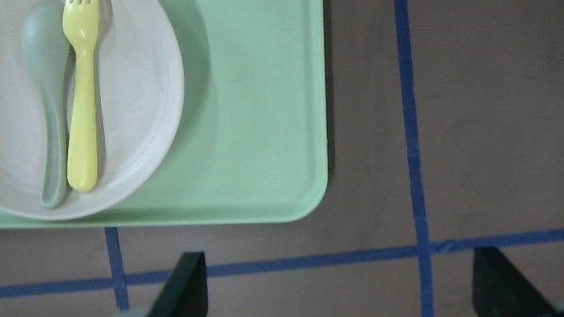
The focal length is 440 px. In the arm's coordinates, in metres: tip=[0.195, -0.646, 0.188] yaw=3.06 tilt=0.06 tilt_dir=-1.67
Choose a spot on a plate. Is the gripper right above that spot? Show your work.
Plate: pixel (139, 86)
Where the gripper would land: (322, 168)
Gap right in the picture ≈ -0.136 m
Gap up in the picture ≈ 0.066 m
Picture right, in the arm's axes = (cos(yaw), sin(yaw)) = (cos(3.06), sin(3.06)) = (-0.997, 0.082)
Picture up, in the arm's axes = (-sin(yaw), cos(yaw)) = (-0.082, -0.997)
Move = gap right · picture right + gap up · picture up = -0.136 · (-0.997, 0.082) + 0.066 · (-0.082, -0.997) = (0.130, -0.077) m
Goal = tip + move = (0.195, -0.646) + (0.130, -0.077) = (0.325, -0.723) m
Length of the move = √(0.130² + (-0.077)²) = 0.151 m
Lined up (within 0.02 m)? 0.151 ≥ 0.02, so no
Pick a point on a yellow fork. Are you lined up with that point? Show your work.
Yellow fork: pixel (80, 12)
Where the gripper would land: (322, 168)
Gap right in the picture ≈ -0.170 m
Gap up in the picture ≈ 0.120 m
Picture right, in the arm's axes = (cos(yaw), sin(yaw)) = (cos(3.06), sin(3.06)) = (-0.997, 0.082)
Picture up, in the arm's axes = (-sin(yaw), cos(yaw)) = (-0.082, -0.997)
Move = gap right · picture right + gap up · picture up = -0.170 · (-0.997, 0.082) + 0.120 · (-0.082, -0.997) = (0.160, -0.134) m
Goal = tip + move = (0.195, -0.646) + (0.160, -0.134) = (0.355, -0.780) m
Length of the move = √(0.160² + (-0.134)²) = 0.209 m
Lined up (within 0.02 m)? 0.209 ≥ 0.02, so no
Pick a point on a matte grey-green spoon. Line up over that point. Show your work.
Matte grey-green spoon: pixel (44, 45)
Where the gripper would land: (322, 168)
Gap right in the picture ≈ -0.201 m
Gap up in the picture ≈ 0.097 m
Picture right, in the arm's axes = (cos(yaw), sin(yaw)) = (cos(3.06), sin(3.06)) = (-0.997, 0.082)
Picture up, in the arm's axes = (-sin(yaw), cos(yaw)) = (-0.082, -0.997)
Move = gap right · picture right + gap up · picture up = -0.201 · (-0.997, 0.082) + 0.097 · (-0.082, -0.997) = (0.192, -0.113) m
Goal = tip + move = (0.195, -0.646) + (0.192, -0.113) = (0.387, -0.759) m
Length of the move = √(0.192² + (-0.113)²) = 0.223 m
Lined up already (within 0.02 m)? 0.223 ≥ 0.02, so no
